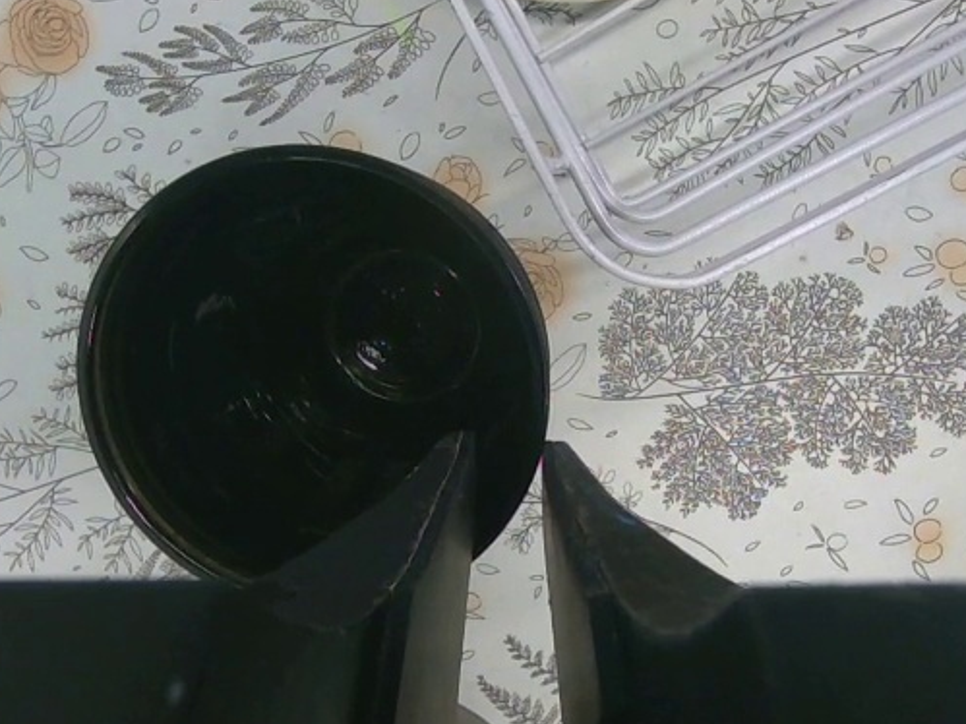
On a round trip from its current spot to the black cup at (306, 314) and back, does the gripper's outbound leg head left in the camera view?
yes
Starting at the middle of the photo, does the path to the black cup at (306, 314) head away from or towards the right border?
away from
